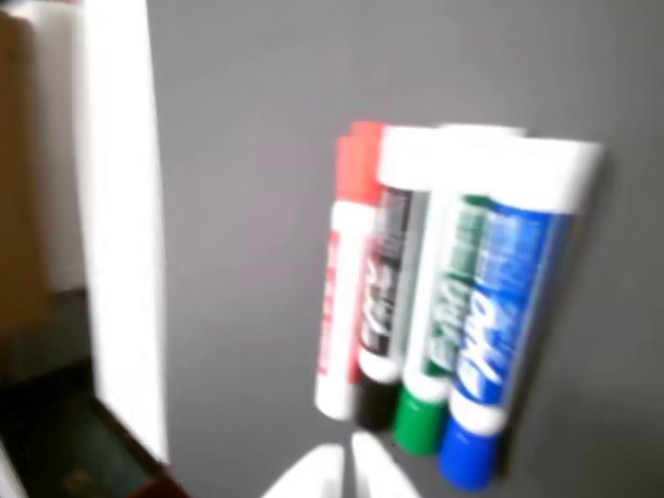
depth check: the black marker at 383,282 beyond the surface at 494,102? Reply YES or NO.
YES
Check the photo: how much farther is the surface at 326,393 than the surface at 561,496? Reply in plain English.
0.047 m, approximately.
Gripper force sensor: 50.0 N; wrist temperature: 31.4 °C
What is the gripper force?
The gripper force is 50.0 N.
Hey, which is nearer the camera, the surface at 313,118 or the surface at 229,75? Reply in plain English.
Going with the surface at 313,118.
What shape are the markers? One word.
Cylindrical
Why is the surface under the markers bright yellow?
It's gray, not yellow.
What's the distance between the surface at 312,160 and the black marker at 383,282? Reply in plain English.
About 0.059 m apart.
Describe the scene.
Several dry-erase markers lie side by side on a gray surface. White gripper tips show at the bottom edge. The image is somewhat blurry, with a white edge and darker background on the left.
